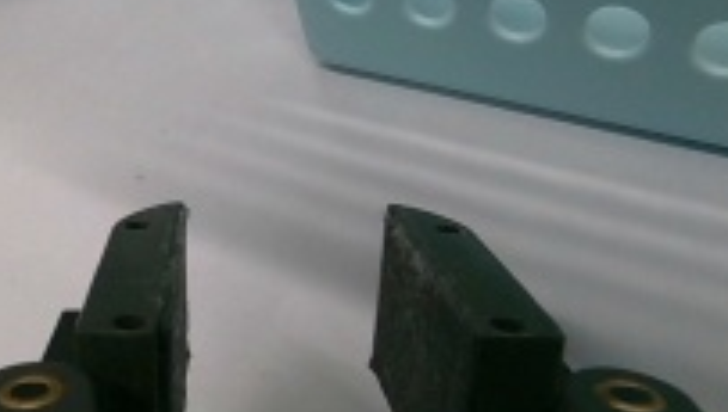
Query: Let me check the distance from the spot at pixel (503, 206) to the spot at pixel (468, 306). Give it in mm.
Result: In the real scene, the spot at pixel (503, 206) and the spot at pixel (468, 306) are separated by 61 millimeters, point to point.
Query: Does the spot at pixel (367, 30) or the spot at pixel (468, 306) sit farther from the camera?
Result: Between the spot at pixel (367, 30) and the spot at pixel (468, 306), the more distant from the lens is the spot at pixel (367, 30).
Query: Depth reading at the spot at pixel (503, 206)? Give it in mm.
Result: The spot at pixel (503, 206) appears at a camera distance of 137 millimeters.
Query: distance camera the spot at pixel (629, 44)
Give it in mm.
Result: From the viewpoint of this photo, the spot at pixel (629, 44) is 126 millimeters away.
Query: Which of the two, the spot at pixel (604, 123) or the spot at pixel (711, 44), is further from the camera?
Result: Between the spot at pixel (604, 123) and the spot at pixel (711, 44), the object deeper in the scene is the spot at pixel (604, 123).
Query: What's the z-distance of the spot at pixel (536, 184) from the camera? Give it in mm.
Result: Seen from the camera, the spot at pixel (536, 184) lies at a depth of 139 millimeters.
